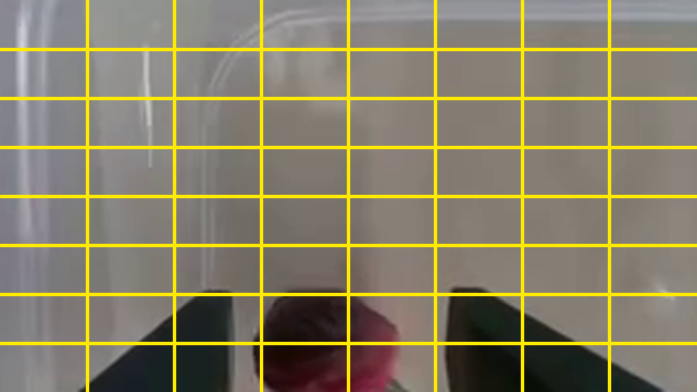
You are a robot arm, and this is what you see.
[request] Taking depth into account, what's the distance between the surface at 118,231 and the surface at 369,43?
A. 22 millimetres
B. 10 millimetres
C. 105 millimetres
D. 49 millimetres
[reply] D
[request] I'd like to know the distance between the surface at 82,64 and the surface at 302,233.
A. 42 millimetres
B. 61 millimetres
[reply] A
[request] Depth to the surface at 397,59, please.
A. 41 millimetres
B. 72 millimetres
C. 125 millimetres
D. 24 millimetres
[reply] C
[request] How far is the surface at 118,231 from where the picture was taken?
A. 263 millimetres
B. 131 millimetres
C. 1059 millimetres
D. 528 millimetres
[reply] B
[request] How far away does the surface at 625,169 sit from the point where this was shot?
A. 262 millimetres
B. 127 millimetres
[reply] B
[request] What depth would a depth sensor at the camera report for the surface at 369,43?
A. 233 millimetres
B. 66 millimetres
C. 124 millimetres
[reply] C
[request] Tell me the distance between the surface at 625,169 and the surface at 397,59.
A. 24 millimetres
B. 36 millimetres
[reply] B
